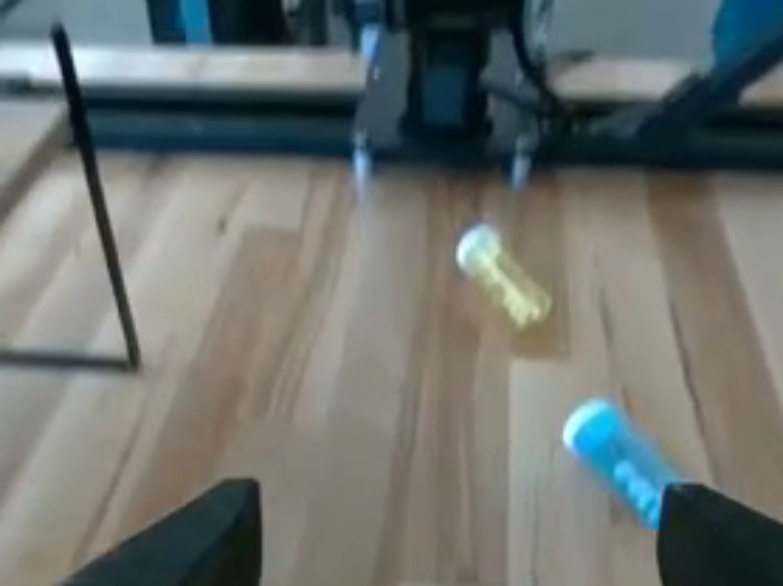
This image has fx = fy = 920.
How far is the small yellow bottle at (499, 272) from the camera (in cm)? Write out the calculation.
Physical size ≈ 6.7 cm
Edges: (466, 235), (543, 321)
Size in pixels = √((543 − 466)² + (321 − 235)²) = 115 px
Depth = focal length × physical size / size in pixels = 920 × 6.7 / 115 = 53.6 cm
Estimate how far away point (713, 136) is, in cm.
62.3
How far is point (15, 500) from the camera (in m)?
0.410
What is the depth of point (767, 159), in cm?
61.4
